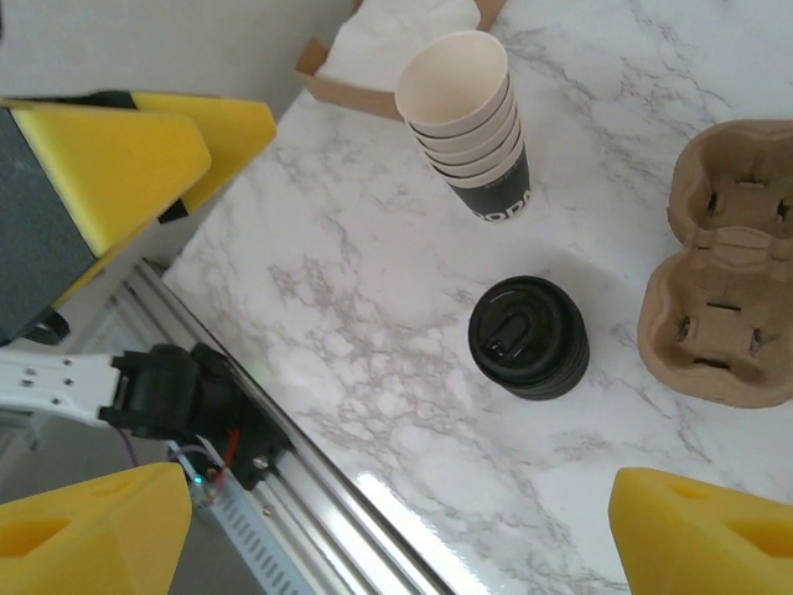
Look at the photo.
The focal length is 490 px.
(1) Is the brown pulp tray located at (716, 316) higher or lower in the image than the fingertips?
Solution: In the image, the brown pulp tray located at (716, 316) appears higher than the fingertips.
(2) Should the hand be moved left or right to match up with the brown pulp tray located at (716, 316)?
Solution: right
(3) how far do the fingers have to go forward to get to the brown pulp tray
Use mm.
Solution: I'd say 265 millimetres.
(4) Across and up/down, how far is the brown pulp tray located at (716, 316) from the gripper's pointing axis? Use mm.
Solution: It's 242 millimetres right and 93 millimetres down in the gripper's frame.
